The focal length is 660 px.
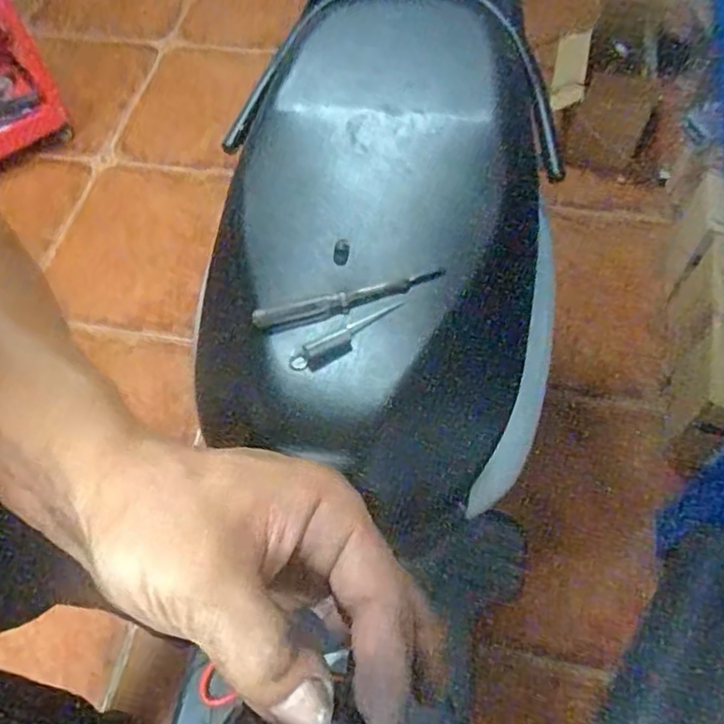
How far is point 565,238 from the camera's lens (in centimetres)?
152.9

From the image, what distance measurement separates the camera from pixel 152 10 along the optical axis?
207.5 cm

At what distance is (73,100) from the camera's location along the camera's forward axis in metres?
1.77

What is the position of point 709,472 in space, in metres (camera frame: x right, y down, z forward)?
(0.581, 0.185, 1.104)

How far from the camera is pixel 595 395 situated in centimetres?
133.0

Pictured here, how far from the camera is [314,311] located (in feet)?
1.86

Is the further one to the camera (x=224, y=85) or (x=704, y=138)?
(x=224, y=85)

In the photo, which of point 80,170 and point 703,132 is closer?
point 703,132

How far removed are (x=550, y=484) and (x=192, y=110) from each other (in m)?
1.26

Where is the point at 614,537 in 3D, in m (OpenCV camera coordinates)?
(0.438, 0.305, 1.149)

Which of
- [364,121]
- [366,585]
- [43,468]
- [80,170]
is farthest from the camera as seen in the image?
[80,170]

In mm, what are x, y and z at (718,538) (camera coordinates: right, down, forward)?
(585, 289, 1084)

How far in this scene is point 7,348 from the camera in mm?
273

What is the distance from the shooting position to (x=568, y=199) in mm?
1563

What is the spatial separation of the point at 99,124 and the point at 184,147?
294 millimetres

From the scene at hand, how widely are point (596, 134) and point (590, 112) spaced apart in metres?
0.06

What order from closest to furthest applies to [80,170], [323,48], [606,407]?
1. [323,48]
2. [606,407]
3. [80,170]

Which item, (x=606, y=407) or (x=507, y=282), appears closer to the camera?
(x=507, y=282)

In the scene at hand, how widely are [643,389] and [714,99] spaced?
638 millimetres

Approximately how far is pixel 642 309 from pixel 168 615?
4.456 ft

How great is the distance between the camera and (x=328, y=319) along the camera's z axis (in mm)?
562

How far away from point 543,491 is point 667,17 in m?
1.35

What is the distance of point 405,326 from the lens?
562 mm
